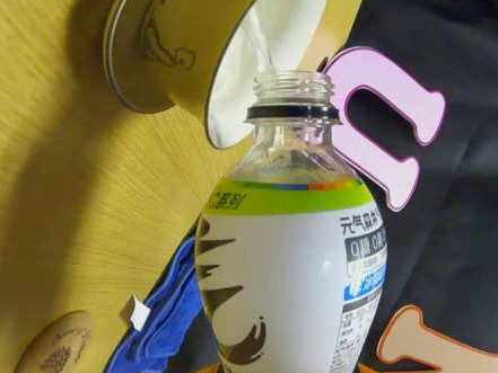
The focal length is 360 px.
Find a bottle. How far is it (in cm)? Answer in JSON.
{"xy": [291, 252], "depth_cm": 9.1}
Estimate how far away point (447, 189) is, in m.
0.718
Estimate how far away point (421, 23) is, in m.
0.713
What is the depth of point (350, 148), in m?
0.707
